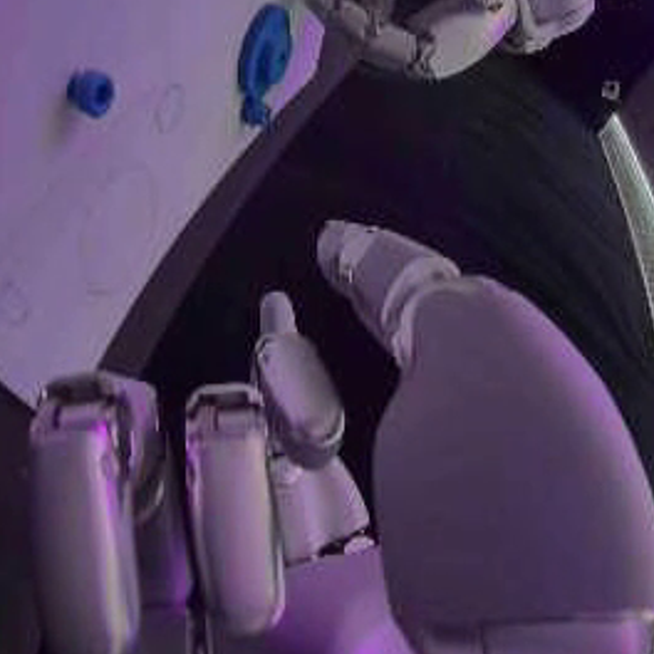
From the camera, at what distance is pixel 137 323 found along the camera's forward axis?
0.822 feet

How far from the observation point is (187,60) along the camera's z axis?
165 millimetres

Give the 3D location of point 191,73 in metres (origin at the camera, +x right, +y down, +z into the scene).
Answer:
(-0.085, -0.122, 0.175)

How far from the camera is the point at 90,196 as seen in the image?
0.462 feet

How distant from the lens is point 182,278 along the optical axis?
308 millimetres

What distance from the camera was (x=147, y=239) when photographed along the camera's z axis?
21.0 centimetres

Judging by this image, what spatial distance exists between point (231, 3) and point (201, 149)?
0.09 m

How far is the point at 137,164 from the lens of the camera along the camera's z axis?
0.552 ft

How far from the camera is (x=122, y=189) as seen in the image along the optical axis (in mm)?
164

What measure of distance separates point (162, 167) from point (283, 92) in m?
0.19

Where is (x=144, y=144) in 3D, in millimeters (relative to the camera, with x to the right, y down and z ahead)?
(-104, -82, 167)

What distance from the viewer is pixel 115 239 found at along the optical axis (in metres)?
0.18

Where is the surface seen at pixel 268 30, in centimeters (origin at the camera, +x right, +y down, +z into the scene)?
(-4.8, -17.3, 21.1)

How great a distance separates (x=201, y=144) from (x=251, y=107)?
2.09 inches

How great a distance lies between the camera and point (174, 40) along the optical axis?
0.15 meters

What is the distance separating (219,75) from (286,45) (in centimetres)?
6.8

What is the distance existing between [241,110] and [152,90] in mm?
116
